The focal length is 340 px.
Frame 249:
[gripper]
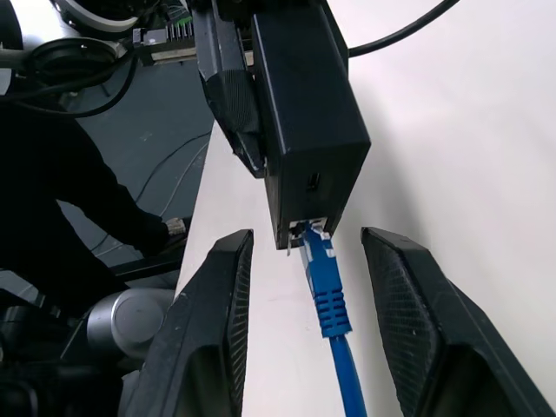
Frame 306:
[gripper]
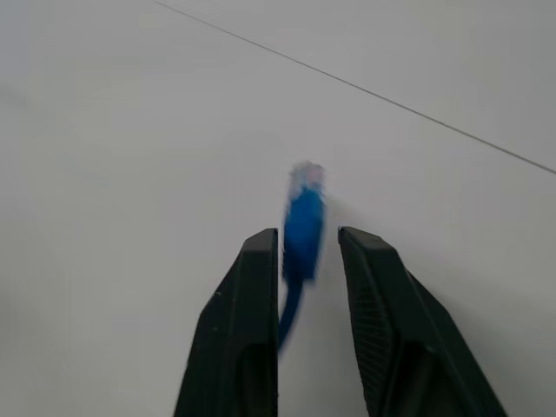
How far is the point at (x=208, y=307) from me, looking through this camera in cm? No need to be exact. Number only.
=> 7
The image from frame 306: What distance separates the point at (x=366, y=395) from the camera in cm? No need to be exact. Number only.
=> 7
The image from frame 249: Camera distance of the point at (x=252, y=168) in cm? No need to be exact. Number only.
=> 10
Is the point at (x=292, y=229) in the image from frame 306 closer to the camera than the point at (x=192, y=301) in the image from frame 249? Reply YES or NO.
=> NO
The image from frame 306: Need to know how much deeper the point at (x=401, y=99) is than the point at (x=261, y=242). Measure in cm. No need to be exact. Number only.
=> 10
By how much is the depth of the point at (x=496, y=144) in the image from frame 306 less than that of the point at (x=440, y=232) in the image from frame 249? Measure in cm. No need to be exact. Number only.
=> 6
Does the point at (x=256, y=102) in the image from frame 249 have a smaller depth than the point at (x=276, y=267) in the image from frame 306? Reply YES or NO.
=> NO
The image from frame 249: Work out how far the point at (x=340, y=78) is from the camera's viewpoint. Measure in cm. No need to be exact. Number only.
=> 9
